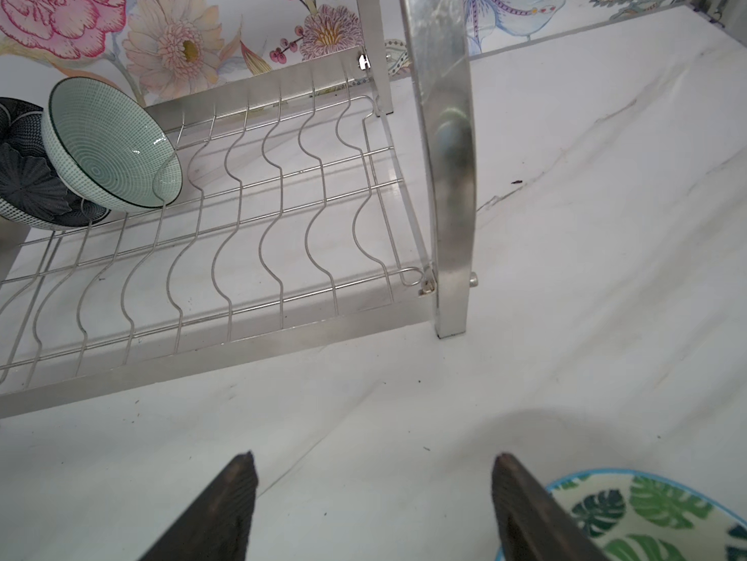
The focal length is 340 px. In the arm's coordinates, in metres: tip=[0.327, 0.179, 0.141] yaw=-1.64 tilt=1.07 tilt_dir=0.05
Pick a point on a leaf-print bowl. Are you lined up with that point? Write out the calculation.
Leaf-print bowl: at (688, 550)
Where the gripper would land if it went straight down: (410, 500)
Error right in the image: about 0.122 m
Error up in the image: about -0.021 m
Image right, in the arm's axes = (cos(yaw), sin(yaw)) = (cos(-1.64), sin(-1.64)) = (-0.069, -0.998)
Image up, in the arm's axes = (-sin(yaw), cos(yaw)) = (0.998, -0.069)
Move = error right * image right + error up * image up = 0.122 * (-0.069, -0.998) + (-0.021) * (0.998, -0.069) = (-0.029, -0.120) m
Goal = tip + move = (0.327, 0.179) + (-0.029, -0.120) = (0.298, 0.059) m
Distance to move = sqrt((-0.029)^2 + (-0.120)^2) = 0.123 m
Lined up (within 0.02 m)? 0.123 >= 0.02, so no
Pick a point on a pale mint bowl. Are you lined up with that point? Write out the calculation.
Pale mint bowl: at (109, 147)
Where the gripper would land if it went straight down: (410, 500)
Error right in the image: about -0.254 m
Error up in the image: about 0.262 m
Image right, in the arm's axes = (cos(yaw), sin(yaw)) = (cos(-1.64), sin(-1.64)) = (-0.069, -0.998)
Image up, in the arm's axes = (-sin(yaw), cos(yaw)) = (0.998, -0.069)
Move = error right * image right + error up * image up = -0.254 * (-0.069, -0.998) + 0.262 * (0.998, -0.069) = (0.279, 0.235) m
Goal = tip + move = (0.327, 0.179) + (0.279, 0.235) = (0.606, 0.414) m
Distance to move = sqrt(0.279^2 + 0.235^2) = 0.365 m
Lined up (within 0.02 m)? 0.365 >= 0.02, so no
